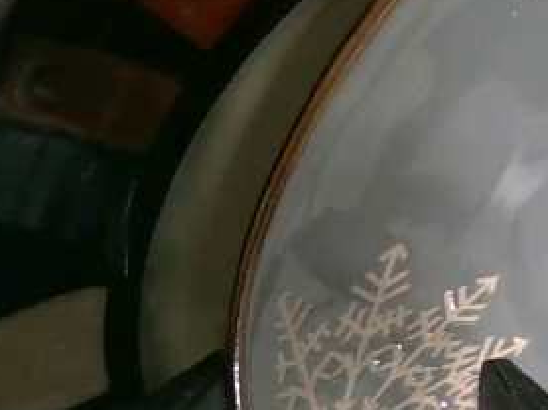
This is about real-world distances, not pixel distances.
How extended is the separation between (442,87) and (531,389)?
5.1 cm

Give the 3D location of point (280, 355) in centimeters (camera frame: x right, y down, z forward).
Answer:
(0.1, 2.8, 14.0)

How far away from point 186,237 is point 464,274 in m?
0.055

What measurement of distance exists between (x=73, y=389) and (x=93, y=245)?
2.7cm

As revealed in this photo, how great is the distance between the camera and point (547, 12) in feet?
0.411

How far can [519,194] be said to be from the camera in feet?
0.472

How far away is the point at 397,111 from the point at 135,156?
42 mm

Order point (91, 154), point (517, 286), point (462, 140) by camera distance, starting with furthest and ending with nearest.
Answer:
point (517, 286)
point (462, 140)
point (91, 154)

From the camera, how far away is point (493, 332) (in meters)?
0.159

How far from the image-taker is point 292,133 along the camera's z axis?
4.87 inches

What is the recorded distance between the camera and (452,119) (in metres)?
0.130

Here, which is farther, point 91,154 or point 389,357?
point 389,357

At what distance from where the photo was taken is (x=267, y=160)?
13.3 cm

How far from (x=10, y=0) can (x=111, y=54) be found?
14 millimetres

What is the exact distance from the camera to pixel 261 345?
13.8 cm

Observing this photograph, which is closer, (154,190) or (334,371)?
(154,190)

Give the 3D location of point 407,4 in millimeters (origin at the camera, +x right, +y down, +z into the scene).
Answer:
(20, -30, 116)

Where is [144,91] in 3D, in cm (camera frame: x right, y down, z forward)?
(-1.7, -1.5, 11.2)

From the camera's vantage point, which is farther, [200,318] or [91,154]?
[200,318]

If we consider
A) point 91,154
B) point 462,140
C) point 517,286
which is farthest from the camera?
point 517,286

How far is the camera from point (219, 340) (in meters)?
0.148

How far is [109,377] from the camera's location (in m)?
0.136
